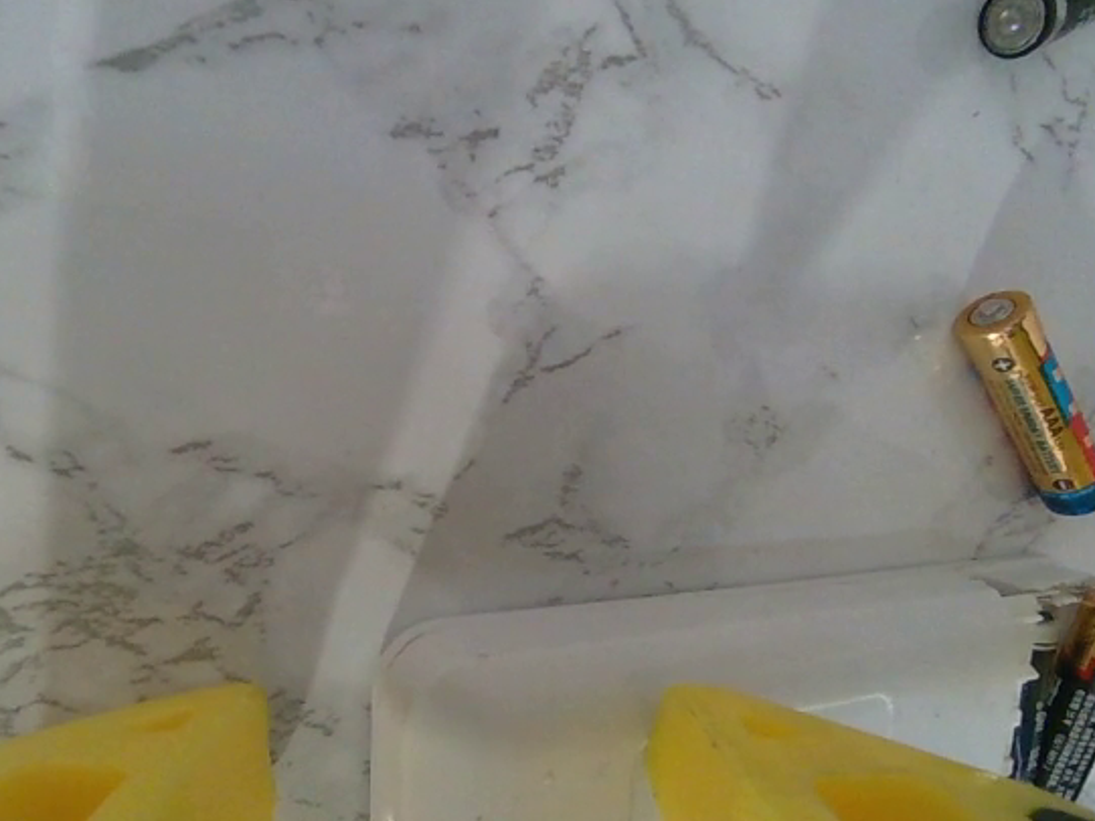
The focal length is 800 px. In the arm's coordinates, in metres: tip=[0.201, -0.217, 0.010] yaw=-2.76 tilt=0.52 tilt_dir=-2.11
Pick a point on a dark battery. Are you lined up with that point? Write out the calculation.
Dark battery: at (1075, 731)
Where the gripper would land: (466, 720)
Offset right in the picture ~ 0.105 m
Offset up in the picture ~ -0.020 m
Picture right, in the arm's axes = (cos(yaw), sin(yaw)) = (cos(-2.76), sin(-2.76)) = (-0.928, -0.372)
Picture up, in the arm's axes = (-sin(yaw), cos(yaw)) = (0.372, -0.928)
Move = offset right * picture right + offset up * picture up = 0.105 * (-0.928, -0.372) + (-0.020) * (0.372, -0.928) = (-0.105, -0.020) m
Goal = tip + move = (0.201, -0.217) + (-0.105, -0.020) = (0.096, -0.237) m
Length of the move = sqrt((-0.105)**2 + (-0.020)**2) = 0.107 m
Lined up (within 0.02 m)? 0.107 >= 0.02, so no
